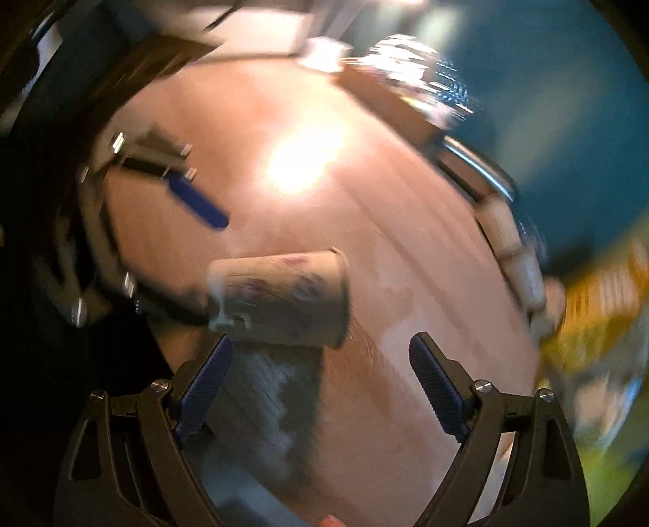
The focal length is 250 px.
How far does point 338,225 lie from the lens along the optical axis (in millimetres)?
247

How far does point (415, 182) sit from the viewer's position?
34.9 centimetres

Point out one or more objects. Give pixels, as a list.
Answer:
- cup (280, 295)

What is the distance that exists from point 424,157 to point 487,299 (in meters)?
0.281

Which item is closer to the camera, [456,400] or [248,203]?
[456,400]

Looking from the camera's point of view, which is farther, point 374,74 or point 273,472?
point 374,74

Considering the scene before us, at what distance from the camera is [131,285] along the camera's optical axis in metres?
0.150

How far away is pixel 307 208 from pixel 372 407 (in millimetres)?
191

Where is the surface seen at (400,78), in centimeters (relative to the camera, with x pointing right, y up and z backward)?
(15.7, 36.7, -36.7)

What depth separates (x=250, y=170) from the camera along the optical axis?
24.1 cm

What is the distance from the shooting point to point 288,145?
281 mm

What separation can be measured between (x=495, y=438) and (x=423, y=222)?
29.6 cm

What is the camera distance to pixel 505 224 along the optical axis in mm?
321

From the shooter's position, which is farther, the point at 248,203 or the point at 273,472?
the point at 248,203

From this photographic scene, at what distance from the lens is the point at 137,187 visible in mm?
186

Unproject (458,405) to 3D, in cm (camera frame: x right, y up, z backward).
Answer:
(4.4, -4.5, -6.2)

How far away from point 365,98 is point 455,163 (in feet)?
0.746

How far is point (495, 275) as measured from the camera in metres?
0.322
